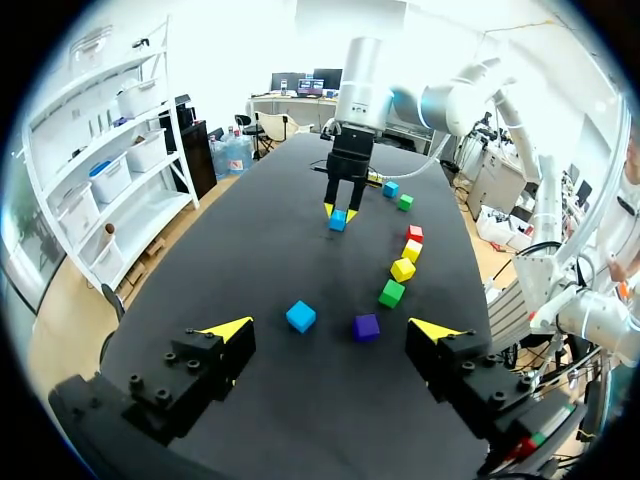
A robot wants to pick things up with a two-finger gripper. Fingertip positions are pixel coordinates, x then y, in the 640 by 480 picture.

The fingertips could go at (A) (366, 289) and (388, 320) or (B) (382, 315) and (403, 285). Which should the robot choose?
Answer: B

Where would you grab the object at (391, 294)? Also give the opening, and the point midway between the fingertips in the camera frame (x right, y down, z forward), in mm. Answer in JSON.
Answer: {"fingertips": [[376, 289], [402, 304]], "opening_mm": 52, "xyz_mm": [100, 88, 335]}

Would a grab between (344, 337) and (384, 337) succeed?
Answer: Yes

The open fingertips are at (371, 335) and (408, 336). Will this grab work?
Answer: No

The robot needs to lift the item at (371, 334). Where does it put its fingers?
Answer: [[337, 332], [388, 329]]

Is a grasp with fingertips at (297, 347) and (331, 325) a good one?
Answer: No

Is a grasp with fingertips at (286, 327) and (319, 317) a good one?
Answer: Yes

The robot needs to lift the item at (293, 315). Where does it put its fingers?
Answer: [[285, 306], [316, 336]]

